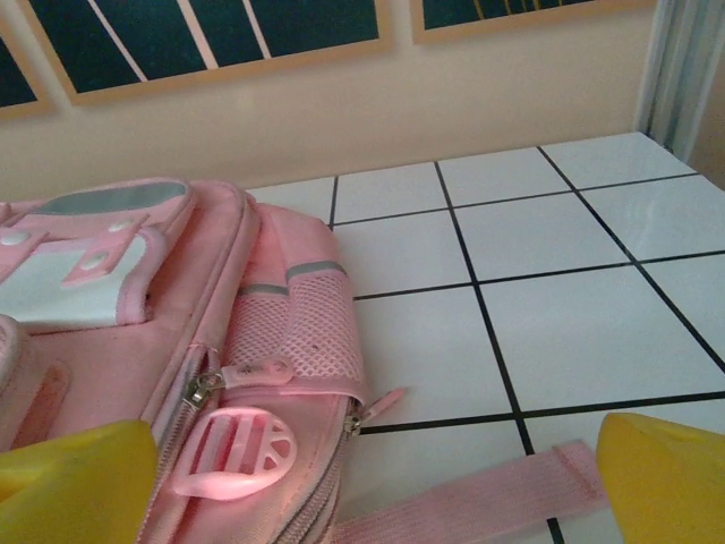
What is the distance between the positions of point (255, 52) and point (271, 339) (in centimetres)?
32.3

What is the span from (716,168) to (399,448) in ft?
1.219

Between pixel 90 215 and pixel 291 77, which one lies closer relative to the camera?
pixel 90 215

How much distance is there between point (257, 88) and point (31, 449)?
1.398 feet

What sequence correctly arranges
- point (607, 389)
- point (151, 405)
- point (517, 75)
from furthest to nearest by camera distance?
1. point (517, 75)
2. point (607, 389)
3. point (151, 405)

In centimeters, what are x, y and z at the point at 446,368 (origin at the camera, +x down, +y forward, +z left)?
(4.8, 23.6, -4.5)

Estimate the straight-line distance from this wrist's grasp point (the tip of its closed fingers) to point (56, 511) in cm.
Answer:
5.5

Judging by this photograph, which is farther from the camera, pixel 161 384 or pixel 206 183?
pixel 206 183

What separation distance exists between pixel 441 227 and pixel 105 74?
36.3 cm

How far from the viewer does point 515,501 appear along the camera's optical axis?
17.7cm

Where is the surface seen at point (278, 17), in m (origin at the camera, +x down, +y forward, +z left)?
(-0.238, 0.408, 0.077)

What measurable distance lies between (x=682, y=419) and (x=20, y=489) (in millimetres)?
231

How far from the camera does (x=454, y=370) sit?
0.768 ft

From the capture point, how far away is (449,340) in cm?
25.2

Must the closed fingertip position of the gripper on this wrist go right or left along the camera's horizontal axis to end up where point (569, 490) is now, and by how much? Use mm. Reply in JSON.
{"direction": "right", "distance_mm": 81}

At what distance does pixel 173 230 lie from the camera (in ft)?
0.806

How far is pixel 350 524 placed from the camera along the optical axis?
180 mm

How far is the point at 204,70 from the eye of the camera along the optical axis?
43.3 cm

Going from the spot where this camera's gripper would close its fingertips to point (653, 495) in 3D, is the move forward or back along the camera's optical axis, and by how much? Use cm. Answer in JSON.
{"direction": "back", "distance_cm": 1.8}

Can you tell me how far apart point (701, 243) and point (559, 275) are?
0.316 feet

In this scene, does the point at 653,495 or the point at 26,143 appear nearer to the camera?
the point at 653,495

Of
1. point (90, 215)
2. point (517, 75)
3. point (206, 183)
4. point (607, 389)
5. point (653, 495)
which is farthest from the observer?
point (517, 75)

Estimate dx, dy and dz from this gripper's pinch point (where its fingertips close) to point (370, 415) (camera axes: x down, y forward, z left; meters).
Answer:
(0.033, 0.125, -0.002)

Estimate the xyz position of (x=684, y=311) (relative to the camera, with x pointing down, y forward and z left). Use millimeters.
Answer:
(19, 241, -175)

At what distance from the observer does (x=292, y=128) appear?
463mm

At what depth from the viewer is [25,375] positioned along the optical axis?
0.138 metres

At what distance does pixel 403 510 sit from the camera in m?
0.181
